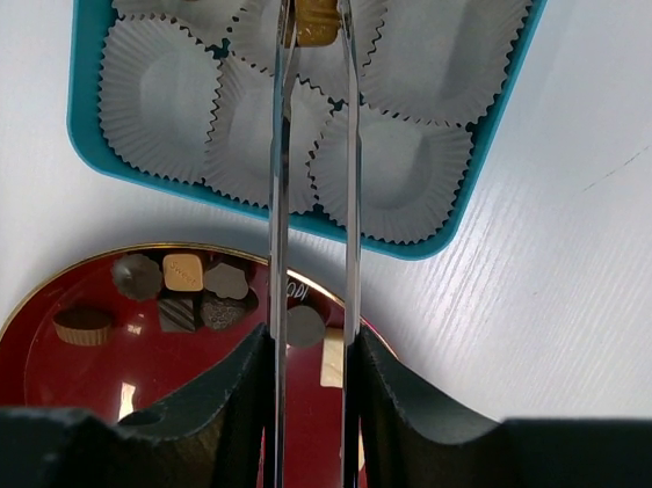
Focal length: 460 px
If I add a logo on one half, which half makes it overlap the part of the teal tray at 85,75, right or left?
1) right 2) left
2)
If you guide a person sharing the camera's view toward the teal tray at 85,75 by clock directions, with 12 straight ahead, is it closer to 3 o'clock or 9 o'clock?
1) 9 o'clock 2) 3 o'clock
1)
